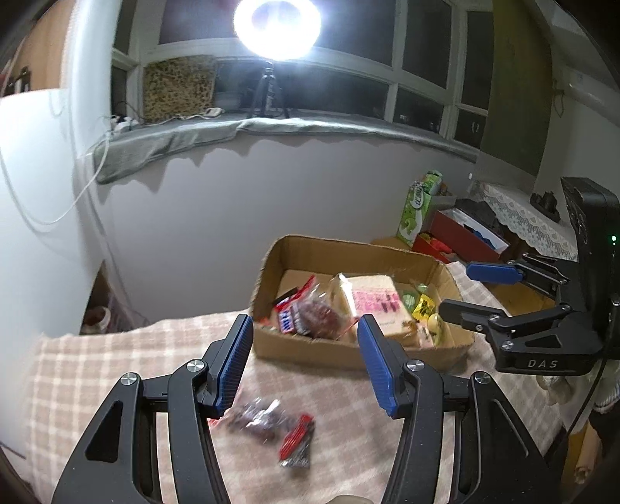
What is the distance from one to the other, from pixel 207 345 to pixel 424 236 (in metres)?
0.846

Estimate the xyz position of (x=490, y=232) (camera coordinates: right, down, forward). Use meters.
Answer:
(0.747, -0.101, 0.747)

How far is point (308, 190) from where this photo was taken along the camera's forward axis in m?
0.691

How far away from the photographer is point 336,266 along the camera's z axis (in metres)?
0.360

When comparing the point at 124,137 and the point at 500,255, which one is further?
the point at 500,255

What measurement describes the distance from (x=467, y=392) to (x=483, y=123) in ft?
7.524

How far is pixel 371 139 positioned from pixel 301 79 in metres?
0.807

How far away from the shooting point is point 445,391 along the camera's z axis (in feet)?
0.216

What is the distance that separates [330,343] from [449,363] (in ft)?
0.528

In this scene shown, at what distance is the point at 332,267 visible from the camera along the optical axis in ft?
1.187

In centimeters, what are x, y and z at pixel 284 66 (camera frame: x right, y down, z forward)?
(-11.6, -106.1, 101.0)

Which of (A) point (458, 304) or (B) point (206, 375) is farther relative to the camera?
(A) point (458, 304)

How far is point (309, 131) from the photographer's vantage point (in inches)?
22.85

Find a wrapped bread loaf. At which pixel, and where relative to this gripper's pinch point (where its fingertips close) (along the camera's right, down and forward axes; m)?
(372, 302), offset (0.082, 0.020, 0.149)

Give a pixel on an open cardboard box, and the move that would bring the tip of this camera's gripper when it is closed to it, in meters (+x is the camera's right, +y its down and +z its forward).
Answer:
(349, 254), offset (0.065, -0.040, 0.219)

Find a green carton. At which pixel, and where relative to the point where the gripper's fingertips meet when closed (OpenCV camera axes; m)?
(417,209), offset (0.436, -0.222, 0.717)

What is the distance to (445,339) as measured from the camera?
0.880ft

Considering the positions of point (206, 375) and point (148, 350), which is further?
point (148, 350)

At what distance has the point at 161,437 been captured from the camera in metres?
0.154

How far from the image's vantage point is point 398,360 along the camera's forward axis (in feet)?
0.271

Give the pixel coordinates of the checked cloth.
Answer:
(97, 372)

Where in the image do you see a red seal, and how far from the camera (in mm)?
(296, 437), 172 mm
